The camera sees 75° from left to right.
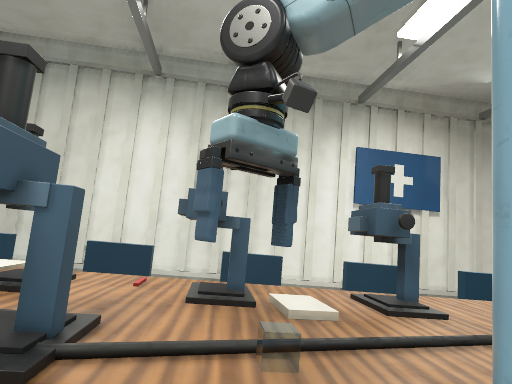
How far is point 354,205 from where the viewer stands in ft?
16.207

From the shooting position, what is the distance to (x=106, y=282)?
1.146 metres

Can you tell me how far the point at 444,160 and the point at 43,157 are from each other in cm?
570.5

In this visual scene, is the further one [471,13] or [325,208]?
[325,208]

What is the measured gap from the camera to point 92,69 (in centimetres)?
469.4

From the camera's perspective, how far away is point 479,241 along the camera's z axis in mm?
5058

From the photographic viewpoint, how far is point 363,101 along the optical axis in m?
4.966

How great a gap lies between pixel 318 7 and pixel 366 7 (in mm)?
52

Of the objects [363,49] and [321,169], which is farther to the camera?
[321,169]

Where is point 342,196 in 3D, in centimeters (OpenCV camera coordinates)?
(126.6, 6.6, 487.0)

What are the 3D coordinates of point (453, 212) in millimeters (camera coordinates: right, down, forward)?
(3002, 312, 5061)

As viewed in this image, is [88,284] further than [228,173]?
No

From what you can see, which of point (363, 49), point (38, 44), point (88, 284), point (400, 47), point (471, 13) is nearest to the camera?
point (88, 284)

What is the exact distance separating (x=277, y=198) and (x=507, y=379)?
29.9 centimetres

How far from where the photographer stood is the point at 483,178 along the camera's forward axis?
17.253 ft

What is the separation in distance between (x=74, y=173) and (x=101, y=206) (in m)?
0.578

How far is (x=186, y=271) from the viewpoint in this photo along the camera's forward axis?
14.787ft

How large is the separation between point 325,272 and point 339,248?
39.8 cm

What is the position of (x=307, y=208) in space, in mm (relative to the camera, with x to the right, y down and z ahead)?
(746, 239, 4824)

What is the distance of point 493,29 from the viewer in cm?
15.4

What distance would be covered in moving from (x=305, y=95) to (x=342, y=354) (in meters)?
0.519

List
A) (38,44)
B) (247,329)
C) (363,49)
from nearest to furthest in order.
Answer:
(247,329)
(363,49)
(38,44)

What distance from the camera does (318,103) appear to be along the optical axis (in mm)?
4995
